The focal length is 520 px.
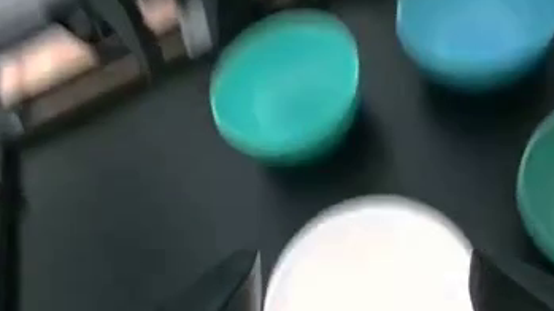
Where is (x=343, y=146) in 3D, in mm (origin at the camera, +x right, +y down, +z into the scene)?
(70, -9, 533)

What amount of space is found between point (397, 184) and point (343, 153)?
69mm

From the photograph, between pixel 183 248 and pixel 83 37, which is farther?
pixel 183 248

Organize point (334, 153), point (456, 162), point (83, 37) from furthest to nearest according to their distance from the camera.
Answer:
point (334, 153)
point (456, 162)
point (83, 37)

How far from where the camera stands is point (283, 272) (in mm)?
384

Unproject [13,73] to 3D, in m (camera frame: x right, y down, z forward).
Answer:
(-0.386, -0.119, 0.797)

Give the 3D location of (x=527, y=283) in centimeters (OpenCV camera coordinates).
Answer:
(4.2, 2.1, 8.0)

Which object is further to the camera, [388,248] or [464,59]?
[464,59]

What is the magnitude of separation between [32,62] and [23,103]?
8.3 centimetres

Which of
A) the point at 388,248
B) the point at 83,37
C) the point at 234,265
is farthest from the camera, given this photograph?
the point at 83,37

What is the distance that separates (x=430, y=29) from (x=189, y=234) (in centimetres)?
32.7

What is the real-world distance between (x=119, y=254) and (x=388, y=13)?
1.340ft

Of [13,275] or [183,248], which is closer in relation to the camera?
[183,248]

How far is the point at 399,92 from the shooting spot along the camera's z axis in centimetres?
54.0

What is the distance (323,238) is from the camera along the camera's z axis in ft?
1.272

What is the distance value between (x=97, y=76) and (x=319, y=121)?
33.9 cm

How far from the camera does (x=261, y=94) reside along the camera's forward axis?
1.817ft

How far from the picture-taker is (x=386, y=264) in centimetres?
37.1

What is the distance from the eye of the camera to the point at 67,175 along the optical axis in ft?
2.170

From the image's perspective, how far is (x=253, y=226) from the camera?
0.526m

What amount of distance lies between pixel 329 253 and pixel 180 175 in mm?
260

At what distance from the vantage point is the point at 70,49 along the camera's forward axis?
2.517ft

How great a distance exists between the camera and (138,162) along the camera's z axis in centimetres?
62.8
